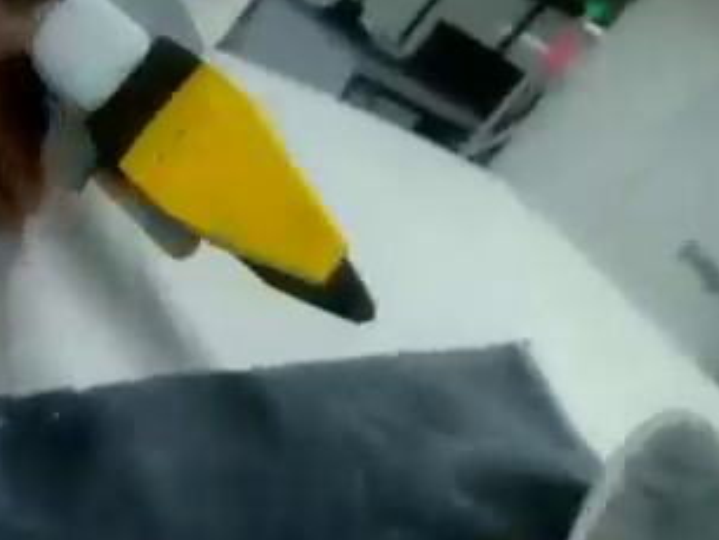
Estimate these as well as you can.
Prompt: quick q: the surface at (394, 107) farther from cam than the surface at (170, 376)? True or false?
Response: true

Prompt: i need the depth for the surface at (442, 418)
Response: approx. 8.5 in

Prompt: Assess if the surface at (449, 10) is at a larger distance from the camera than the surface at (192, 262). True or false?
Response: true

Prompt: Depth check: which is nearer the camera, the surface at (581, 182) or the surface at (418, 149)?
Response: the surface at (418, 149)

